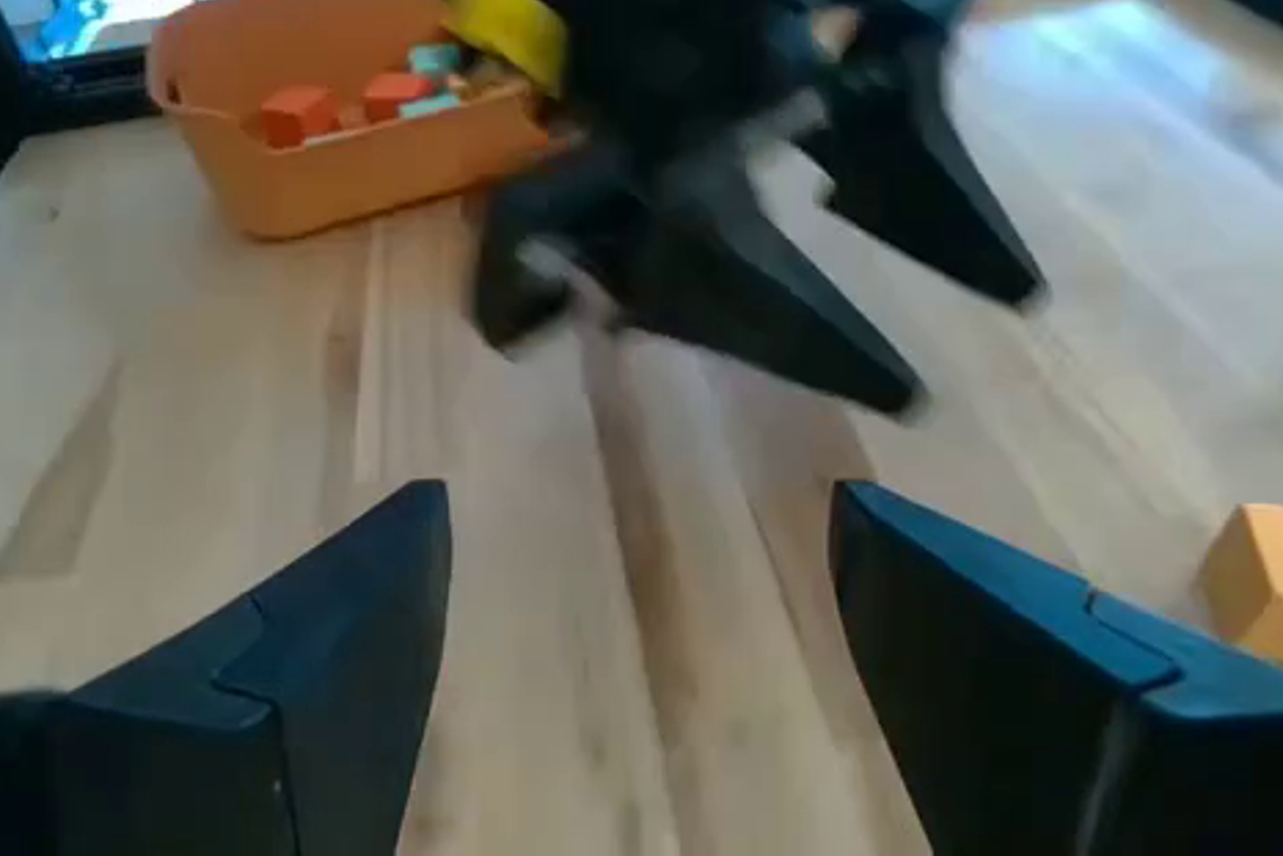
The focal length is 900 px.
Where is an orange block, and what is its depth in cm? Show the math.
Position in the image: (301, 114)
Opposite edges: (263, 128), (332, 99)
Size in the image = √((332 − 263)² + (128 − 99)²) = 75 px
Physical size ≈ 3.9 cm
Depth = focal length × physical size ÷ size in the image = 900 × 3.9 ÷ 75 = 46.8 cm
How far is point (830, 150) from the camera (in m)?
0.268
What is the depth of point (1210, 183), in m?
0.389
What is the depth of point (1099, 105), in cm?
44.5
